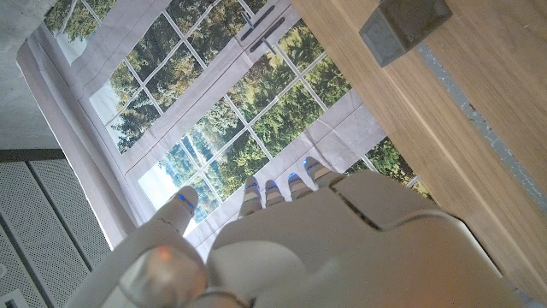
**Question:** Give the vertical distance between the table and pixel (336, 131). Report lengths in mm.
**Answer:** Its height is 96 mm.

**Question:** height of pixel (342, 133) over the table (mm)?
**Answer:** It's 85 mm up.

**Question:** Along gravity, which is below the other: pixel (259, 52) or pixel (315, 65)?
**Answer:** It's pixel (315, 65).

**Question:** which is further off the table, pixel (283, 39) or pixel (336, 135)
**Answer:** It's pixel (336, 135).

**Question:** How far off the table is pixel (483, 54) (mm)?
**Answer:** It's 0 mm up.

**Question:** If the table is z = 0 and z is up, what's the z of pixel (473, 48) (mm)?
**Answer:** It's 0 mm up.

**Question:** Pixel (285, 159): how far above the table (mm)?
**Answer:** Its height is 253 mm.

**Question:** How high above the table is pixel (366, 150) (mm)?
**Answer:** Its height is 61 mm.

